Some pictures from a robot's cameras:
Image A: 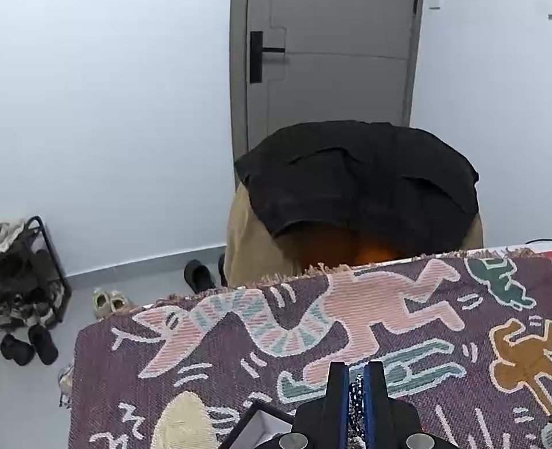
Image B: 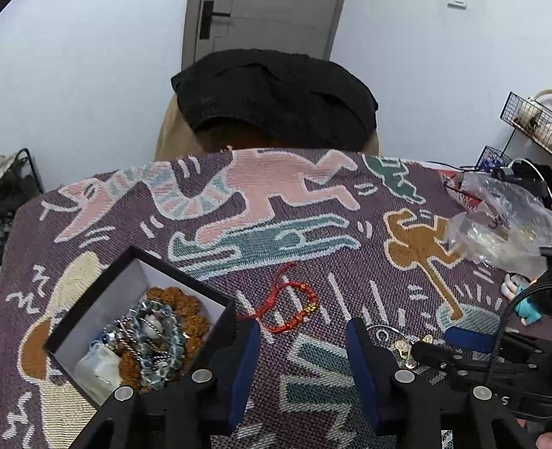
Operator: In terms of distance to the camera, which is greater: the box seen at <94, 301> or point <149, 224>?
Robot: Point <149, 224>
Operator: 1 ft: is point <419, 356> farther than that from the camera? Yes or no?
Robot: No
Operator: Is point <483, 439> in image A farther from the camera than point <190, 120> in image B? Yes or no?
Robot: No
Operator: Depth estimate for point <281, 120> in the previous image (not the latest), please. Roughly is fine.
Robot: 5 ft
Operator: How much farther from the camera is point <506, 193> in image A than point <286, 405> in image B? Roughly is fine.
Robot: 3 ft
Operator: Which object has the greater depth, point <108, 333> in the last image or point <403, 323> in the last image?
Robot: Point <403, 323> in the last image
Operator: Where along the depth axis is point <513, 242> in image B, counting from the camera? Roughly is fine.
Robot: 1 ft
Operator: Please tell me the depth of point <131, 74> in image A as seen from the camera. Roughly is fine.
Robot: 4 ft
